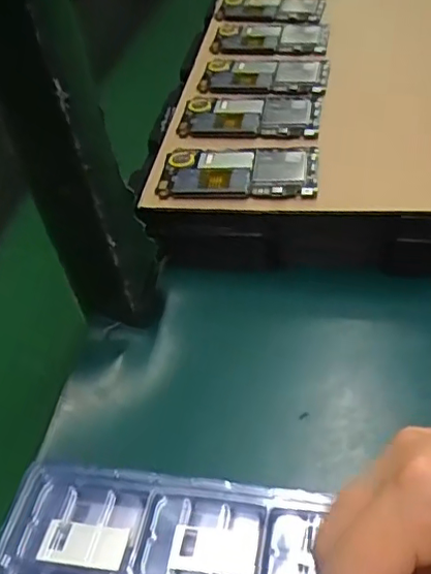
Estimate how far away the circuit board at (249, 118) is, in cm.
53.3
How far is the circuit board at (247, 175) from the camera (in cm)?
47.7
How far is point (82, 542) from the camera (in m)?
0.309
